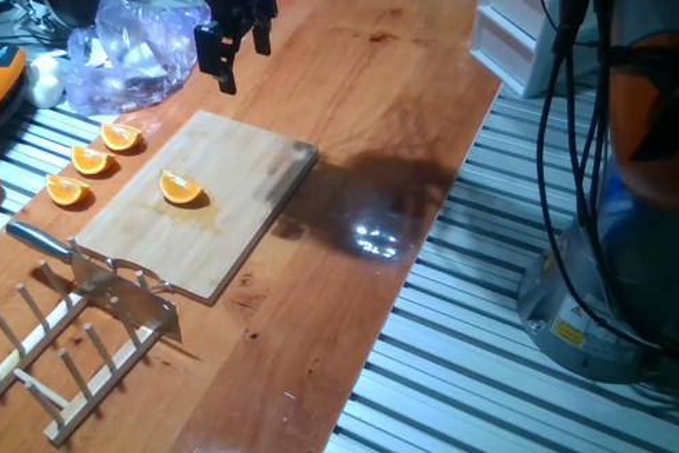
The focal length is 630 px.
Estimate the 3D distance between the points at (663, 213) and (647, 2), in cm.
16.9
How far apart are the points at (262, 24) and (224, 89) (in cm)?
9.8
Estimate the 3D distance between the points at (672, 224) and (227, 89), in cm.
51.9
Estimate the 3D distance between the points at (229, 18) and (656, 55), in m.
0.464
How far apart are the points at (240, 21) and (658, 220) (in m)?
0.499
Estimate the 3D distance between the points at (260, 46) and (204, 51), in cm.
13.1
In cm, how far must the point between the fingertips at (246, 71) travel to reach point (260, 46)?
4.4
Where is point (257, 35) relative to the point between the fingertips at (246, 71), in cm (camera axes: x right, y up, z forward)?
1.4, 4.9, 0.6
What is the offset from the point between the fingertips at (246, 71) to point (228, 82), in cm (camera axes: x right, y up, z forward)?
-1.7, -2.3, -4.5
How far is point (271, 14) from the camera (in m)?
0.834
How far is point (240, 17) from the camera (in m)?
0.757
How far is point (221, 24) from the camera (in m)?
0.742
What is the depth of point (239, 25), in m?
0.757
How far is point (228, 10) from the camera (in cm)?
74.0
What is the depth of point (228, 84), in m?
0.797
